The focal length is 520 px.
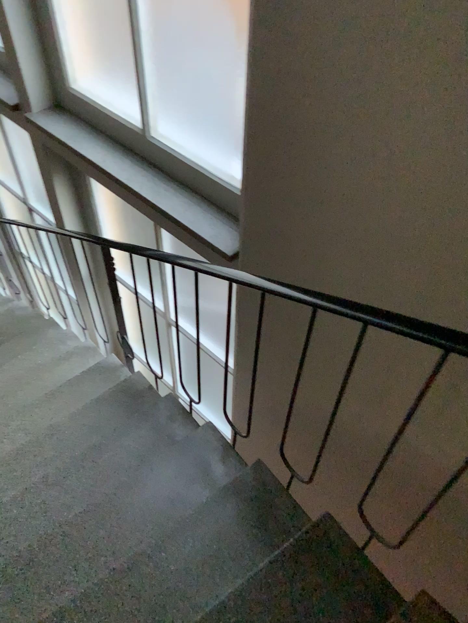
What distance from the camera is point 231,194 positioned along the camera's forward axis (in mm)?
2145

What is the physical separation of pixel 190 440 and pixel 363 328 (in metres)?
0.91

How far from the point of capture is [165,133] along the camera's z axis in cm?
231

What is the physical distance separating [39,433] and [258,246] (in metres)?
1.52

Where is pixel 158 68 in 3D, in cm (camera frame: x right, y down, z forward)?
(-31, -98, 214)

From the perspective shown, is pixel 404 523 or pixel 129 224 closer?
pixel 404 523

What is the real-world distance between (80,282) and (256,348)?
4.65 ft

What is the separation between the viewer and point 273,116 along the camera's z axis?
1450mm

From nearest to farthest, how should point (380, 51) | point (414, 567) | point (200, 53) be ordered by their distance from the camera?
1. point (380, 51)
2. point (200, 53)
3. point (414, 567)

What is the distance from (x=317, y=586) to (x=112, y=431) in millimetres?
1249

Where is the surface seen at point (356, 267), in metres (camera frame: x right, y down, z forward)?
(0.36, -0.11, 1.53)

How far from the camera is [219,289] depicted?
2.28m

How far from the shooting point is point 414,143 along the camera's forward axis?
117 cm

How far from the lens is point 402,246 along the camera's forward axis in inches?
53.3

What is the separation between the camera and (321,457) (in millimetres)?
2246

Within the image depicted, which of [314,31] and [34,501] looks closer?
[314,31]

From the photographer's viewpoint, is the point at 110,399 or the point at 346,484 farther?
the point at 110,399

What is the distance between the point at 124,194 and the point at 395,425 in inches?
63.8

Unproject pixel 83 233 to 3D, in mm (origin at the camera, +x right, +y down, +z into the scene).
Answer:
(-835, -398, 2873)

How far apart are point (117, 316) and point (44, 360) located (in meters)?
0.79

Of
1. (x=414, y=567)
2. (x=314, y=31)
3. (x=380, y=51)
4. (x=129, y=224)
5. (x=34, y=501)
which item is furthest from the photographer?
(x=129, y=224)

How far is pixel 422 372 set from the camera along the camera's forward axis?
1599 mm

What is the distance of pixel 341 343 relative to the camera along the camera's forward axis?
71.1 inches
